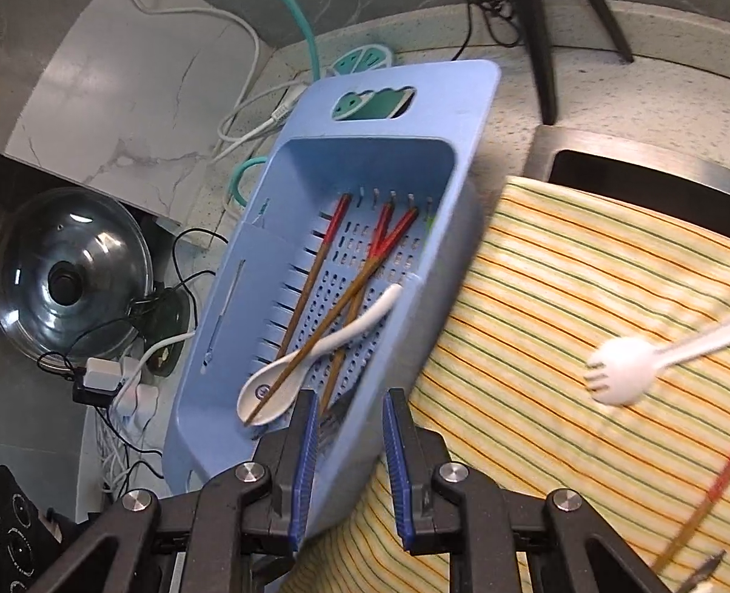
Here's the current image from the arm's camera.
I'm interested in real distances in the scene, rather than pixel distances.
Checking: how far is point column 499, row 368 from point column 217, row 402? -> Around 24 centimetres, point to point.
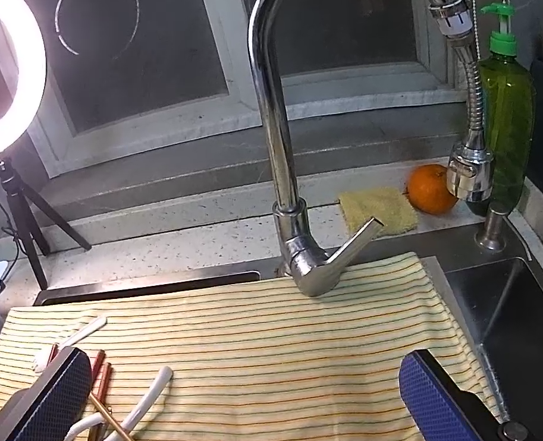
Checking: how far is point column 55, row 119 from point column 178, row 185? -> Around 29 centimetres, point to point.
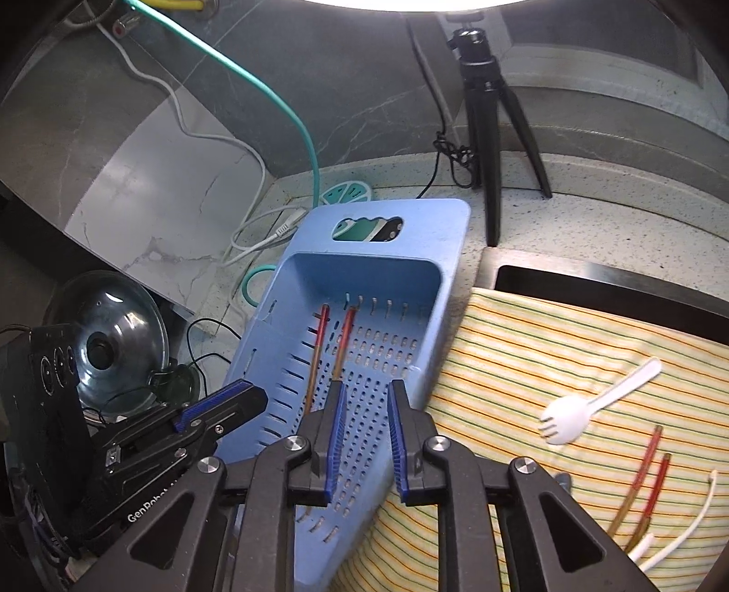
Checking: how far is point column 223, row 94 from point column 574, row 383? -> Around 54 centimetres, point to point.
